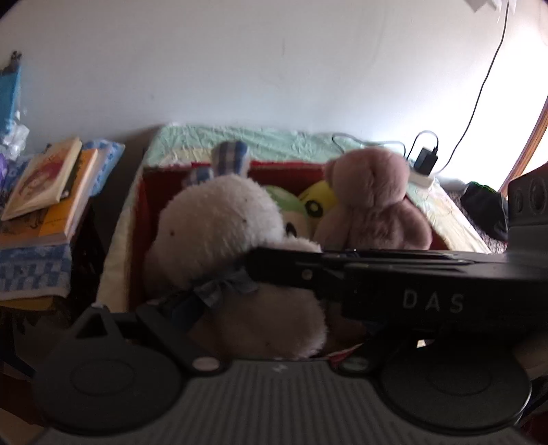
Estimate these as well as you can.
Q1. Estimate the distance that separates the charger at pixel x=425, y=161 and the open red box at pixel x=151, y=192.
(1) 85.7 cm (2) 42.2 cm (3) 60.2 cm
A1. (3) 60.2 cm

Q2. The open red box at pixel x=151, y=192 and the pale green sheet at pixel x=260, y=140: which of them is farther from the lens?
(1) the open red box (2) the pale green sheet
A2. (2) the pale green sheet

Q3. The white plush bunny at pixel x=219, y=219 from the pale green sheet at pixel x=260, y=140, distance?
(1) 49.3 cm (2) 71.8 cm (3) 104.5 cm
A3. (1) 49.3 cm

